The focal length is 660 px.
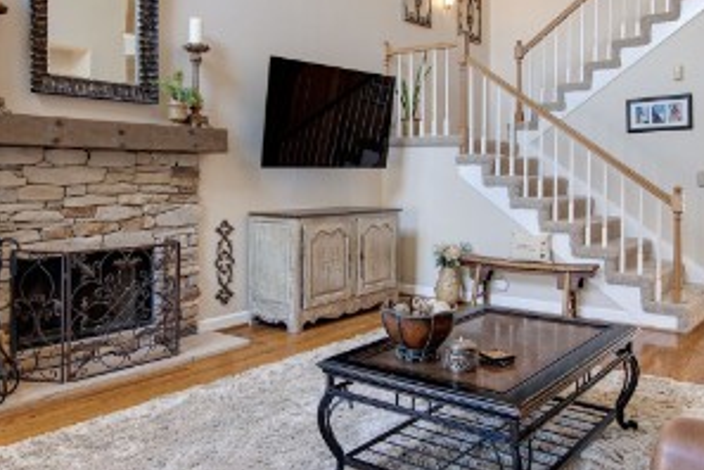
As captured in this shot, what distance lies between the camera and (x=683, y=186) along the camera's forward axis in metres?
5.93

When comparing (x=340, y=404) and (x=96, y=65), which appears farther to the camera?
(x=96, y=65)

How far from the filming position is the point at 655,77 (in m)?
5.99

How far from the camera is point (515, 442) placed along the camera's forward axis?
2108mm

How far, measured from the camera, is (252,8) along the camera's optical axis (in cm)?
504

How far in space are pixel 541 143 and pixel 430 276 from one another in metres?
1.79

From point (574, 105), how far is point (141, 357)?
474 centimetres

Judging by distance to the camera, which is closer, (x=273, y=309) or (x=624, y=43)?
(x=273, y=309)

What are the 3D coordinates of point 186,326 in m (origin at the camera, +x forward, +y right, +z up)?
(4.70, -1.15, -0.62)

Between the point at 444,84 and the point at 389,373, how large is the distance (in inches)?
196

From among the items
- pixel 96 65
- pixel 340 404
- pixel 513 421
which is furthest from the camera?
pixel 96 65

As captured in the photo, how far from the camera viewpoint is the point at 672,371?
13.1 ft

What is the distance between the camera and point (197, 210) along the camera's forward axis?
4756 millimetres

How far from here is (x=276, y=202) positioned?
17.7 ft

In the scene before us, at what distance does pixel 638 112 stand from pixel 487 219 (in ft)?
6.06

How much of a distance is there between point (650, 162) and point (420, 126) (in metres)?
2.18

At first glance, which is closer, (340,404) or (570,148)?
(340,404)

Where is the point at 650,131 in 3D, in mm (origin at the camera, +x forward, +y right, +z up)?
(6053, 2789, 972)

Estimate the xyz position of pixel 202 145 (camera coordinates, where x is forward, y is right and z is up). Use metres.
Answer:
(4.52, -1.01, 0.62)

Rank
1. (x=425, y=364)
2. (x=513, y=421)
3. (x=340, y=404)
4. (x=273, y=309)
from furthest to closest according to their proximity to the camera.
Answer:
(x=273, y=309) → (x=340, y=404) → (x=425, y=364) → (x=513, y=421)

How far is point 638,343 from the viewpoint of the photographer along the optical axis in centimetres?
458

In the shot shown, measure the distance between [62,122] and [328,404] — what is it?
2312 mm

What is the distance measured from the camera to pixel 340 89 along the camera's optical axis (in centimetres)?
554
